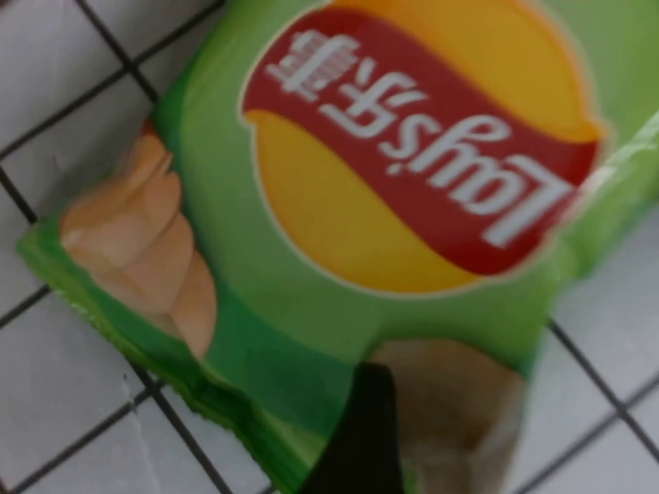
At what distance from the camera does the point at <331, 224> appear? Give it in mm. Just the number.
125

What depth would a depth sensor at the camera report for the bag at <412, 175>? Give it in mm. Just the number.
122

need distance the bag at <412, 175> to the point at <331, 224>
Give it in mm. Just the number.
19

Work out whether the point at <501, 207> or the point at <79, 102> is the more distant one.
point at <79, 102>

